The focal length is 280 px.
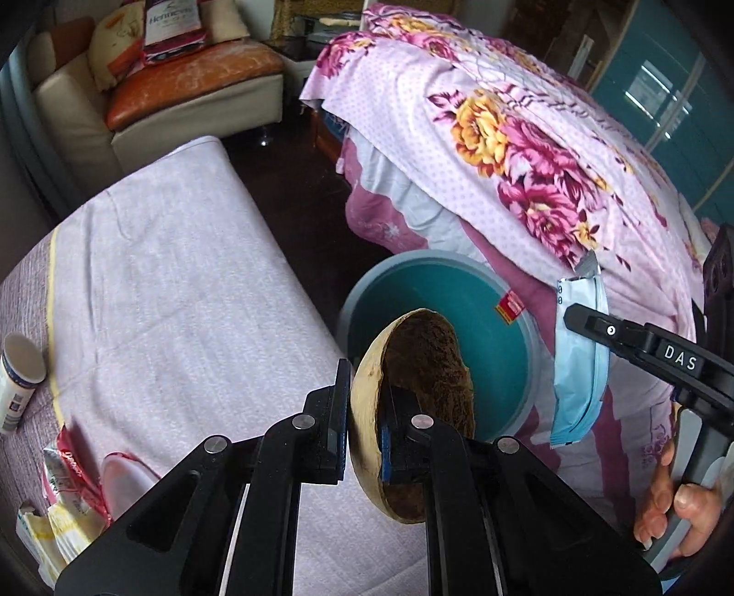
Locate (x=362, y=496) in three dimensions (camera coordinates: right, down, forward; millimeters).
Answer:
(2, 129, 151)

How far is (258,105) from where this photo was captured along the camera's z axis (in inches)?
30.95

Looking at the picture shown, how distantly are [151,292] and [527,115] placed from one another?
528 mm

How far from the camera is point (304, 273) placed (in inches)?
32.82

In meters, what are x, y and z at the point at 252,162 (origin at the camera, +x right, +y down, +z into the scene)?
(-0.435, -0.553, 0.993)

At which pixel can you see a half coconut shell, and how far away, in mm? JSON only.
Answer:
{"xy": [434, 363], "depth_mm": 160}

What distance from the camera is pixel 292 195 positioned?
0.95m

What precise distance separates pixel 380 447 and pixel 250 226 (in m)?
0.21

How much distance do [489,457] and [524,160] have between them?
1.110 feet

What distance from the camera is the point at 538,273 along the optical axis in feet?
0.94

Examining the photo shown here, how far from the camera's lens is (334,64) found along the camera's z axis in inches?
17.58

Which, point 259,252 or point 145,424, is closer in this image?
point 145,424

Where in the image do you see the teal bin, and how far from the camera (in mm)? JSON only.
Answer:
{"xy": [523, 348], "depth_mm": 294}

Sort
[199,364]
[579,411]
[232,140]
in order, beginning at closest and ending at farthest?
1. [579,411]
2. [199,364]
3. [232,140]

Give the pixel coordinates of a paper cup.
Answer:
(19, 381)

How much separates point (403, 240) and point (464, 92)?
32.8 centimetres

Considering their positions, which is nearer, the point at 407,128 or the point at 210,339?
the point at 210,339

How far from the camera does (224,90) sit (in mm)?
650

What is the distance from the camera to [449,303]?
0.38 metres

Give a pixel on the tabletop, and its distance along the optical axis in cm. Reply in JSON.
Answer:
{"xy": [175, 293], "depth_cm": 19.1}

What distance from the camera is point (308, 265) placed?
33.33 inches
